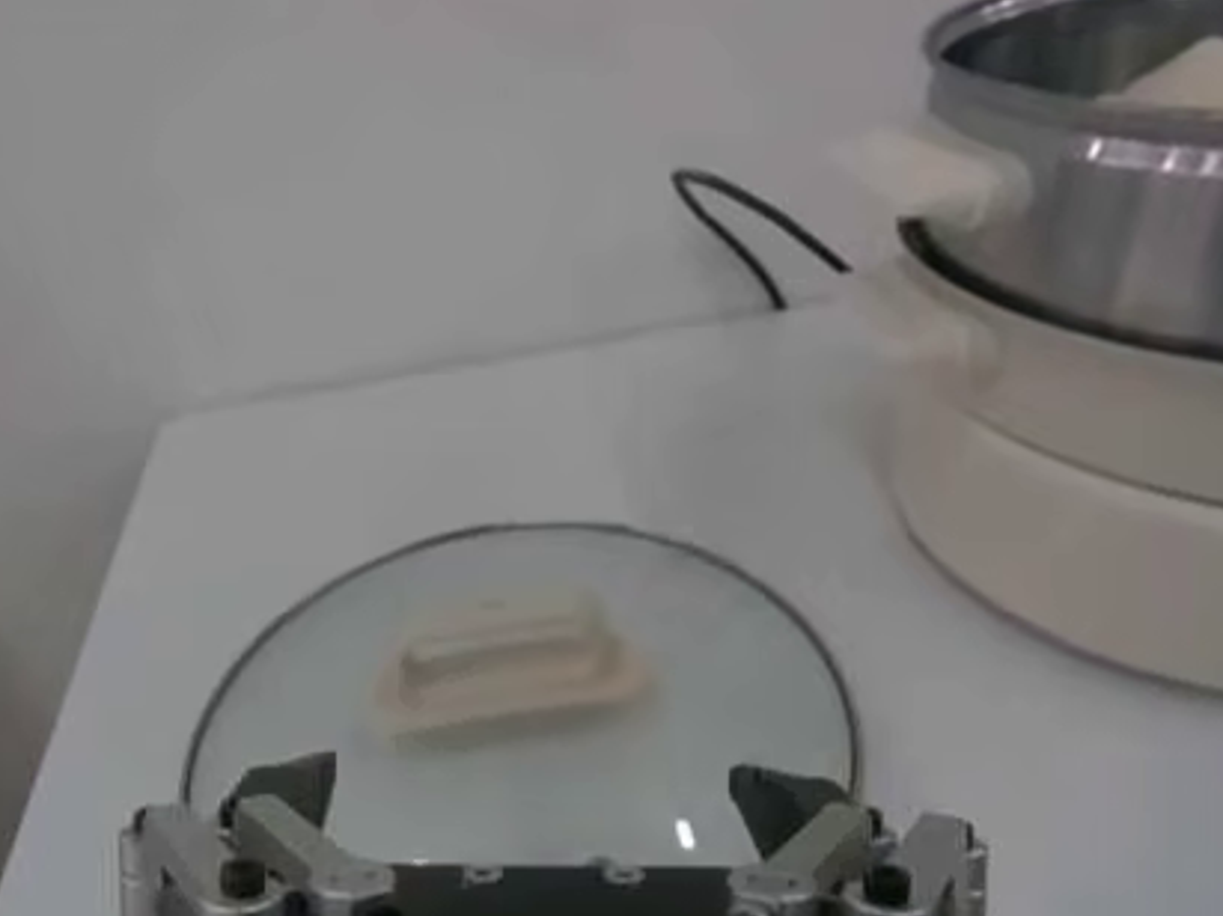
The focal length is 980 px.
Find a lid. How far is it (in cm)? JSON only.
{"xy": [543, 673], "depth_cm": 39.5}
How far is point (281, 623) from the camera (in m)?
0.494
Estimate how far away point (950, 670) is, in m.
0.420
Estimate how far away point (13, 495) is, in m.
0.719
